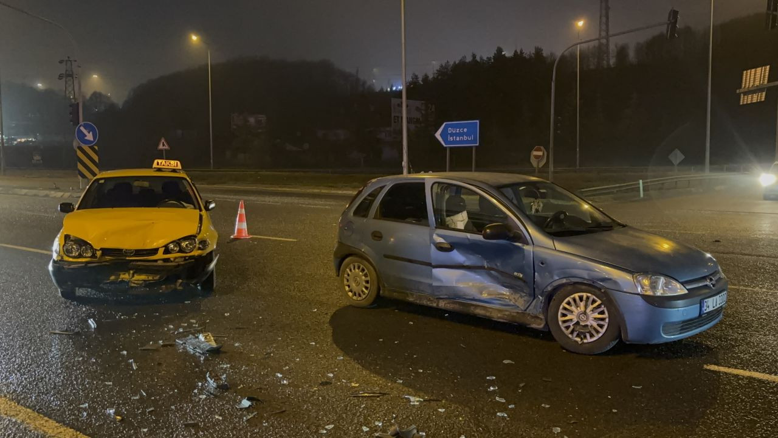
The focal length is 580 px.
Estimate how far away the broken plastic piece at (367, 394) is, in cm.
417.6
